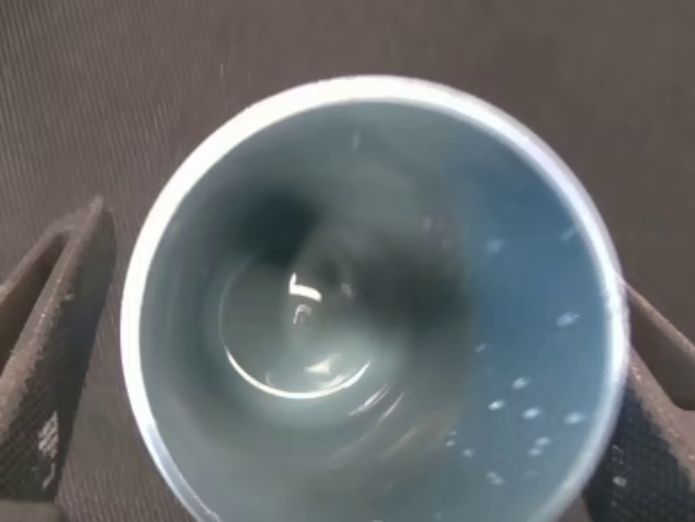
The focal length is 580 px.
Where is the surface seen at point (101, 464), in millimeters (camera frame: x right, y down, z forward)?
(-74, 61, 164)

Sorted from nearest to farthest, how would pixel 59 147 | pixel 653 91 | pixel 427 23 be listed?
1. pixel 59 147
2. pixel 427 23
3. pixel 653 91

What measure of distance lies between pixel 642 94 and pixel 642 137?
17mm

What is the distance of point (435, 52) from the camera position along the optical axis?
0.677 ft

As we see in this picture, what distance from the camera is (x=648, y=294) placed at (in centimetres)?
22.8

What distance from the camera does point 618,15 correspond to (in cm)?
23.2

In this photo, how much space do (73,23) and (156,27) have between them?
2.6 cm

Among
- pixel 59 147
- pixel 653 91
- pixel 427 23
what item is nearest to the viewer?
pixel 59 147

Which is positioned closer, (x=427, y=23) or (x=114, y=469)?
(x=114, y=469)

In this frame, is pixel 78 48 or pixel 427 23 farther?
pixel 427 23

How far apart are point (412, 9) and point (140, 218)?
11.9cm

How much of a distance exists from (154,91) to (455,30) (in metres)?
0.108

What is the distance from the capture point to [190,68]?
0.585 ft

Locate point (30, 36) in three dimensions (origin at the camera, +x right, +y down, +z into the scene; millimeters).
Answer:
(-97, -69, 163)

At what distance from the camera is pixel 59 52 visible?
0.543ft

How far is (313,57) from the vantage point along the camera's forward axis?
19.2 cm

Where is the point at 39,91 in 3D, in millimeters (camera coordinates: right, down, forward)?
(-94, -52, 163)

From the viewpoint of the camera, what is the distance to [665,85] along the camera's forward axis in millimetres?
237

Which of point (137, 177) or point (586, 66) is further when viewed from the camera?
point (586, 66)

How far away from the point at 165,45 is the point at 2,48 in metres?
0.049

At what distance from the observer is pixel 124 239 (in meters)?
0.169

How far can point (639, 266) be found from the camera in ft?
0.748
